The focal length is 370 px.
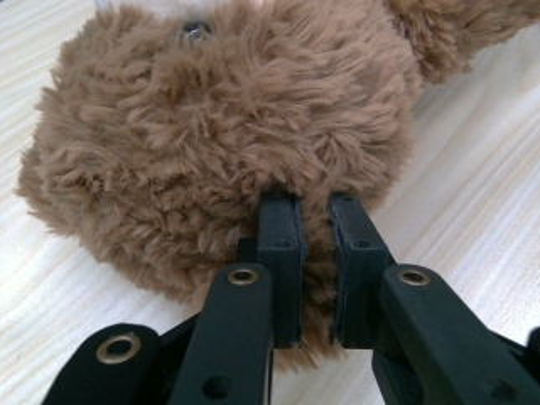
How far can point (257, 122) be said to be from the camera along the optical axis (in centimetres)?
9.4

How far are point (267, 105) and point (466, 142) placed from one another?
0.153m

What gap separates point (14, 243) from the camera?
7.47 inches

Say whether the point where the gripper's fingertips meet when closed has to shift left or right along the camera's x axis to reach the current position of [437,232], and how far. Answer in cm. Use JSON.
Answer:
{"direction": "right", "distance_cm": 7.0}

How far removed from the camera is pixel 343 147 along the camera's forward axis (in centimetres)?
9.7

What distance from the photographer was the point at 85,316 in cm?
16.8

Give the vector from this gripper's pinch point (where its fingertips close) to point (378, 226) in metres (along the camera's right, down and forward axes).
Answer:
(0.042, 0.004, 0.066)

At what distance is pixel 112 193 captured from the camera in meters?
0.101

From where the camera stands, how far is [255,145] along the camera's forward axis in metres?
0.095

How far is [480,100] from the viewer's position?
214 mm

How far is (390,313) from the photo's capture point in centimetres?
6.8

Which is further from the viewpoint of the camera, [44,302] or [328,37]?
[44,302]

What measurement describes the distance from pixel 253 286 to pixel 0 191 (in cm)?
20.4

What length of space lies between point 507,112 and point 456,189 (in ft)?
0.216

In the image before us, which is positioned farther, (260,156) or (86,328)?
(86,328)

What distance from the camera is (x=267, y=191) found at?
0.098 meters

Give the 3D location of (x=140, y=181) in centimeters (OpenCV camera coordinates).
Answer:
(-3.4, -0.6, 9.7)

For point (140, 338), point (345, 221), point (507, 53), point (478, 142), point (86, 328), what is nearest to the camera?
point (140, 338)

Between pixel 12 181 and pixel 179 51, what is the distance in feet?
0.567

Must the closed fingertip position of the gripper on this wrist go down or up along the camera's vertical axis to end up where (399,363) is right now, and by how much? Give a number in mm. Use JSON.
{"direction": "down", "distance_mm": 24}

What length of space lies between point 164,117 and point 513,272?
0.162m

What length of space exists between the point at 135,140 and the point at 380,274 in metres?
0.069

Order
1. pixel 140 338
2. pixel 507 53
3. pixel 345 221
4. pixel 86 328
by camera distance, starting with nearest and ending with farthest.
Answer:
pixel 140 338, pixel 345 221, pixel 86 328, pixel 507 53

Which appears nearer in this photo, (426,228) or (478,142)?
(426,228)

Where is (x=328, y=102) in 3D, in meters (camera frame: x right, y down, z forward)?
(0.015, -0.026, 0.095)

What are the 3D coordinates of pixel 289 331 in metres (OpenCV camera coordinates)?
(0.004, 0.028, 0.080)

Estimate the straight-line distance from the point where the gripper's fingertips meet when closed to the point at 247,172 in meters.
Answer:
0.029
